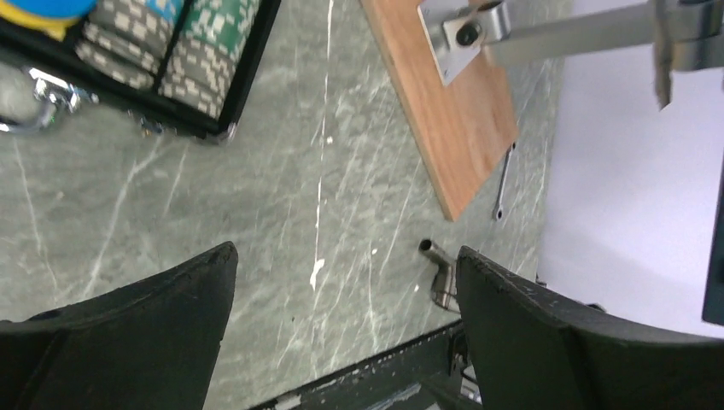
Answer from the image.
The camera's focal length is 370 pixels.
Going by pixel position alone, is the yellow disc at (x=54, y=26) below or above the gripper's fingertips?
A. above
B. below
A. above
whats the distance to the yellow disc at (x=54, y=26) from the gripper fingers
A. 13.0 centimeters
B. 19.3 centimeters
B. 19.3 centimeters
